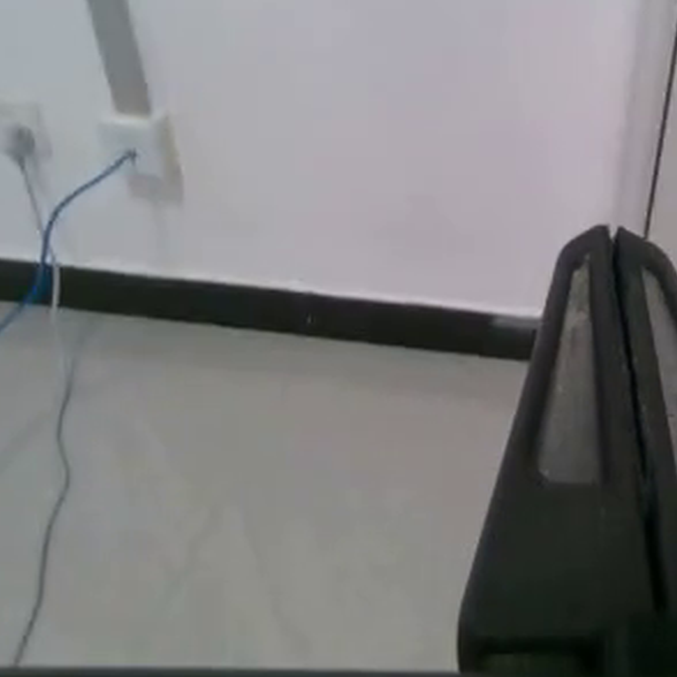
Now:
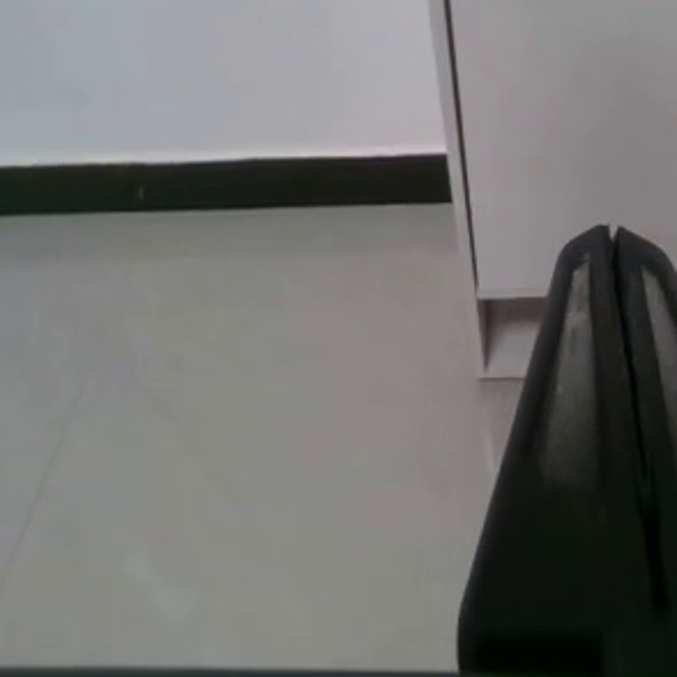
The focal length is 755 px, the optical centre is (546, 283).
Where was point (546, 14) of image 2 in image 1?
out of view
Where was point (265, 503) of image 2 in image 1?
[390, 609]
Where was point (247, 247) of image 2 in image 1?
[396, 377]
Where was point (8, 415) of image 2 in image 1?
[173, 493]
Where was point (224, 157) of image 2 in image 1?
[393, 298]
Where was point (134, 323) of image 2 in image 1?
[291, 429]
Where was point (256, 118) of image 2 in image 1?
[430, 269]
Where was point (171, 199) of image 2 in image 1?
[338, 326]
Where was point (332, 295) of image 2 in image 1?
[466, 430]
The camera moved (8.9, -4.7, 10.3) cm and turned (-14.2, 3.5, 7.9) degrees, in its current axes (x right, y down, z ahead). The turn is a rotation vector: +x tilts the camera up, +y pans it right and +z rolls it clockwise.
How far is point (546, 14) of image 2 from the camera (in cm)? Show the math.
Match in image 1: out of view, so can't triangulate
Depth by eye: about 44.7 cm
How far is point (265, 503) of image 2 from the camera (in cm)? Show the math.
Match in image 1: (390, 609)
Lens distortion: small
With the camera's turn undone = (390, 609) rotated by (14.2, -3.5, -7.9) degrees = (386, 427)
Parallax in x = 386 - 265 = 121 px
Pixels from centre = 386 - 546 = -160 px
Depth = (focal length * move right - pixels from centre * move ahead) / parallax = (755 * 8.9 - (-160) * 10.3) / 121 = (6719.5 - (-1648)) / 121 = 8367.5 / 121 = 69.2 cm
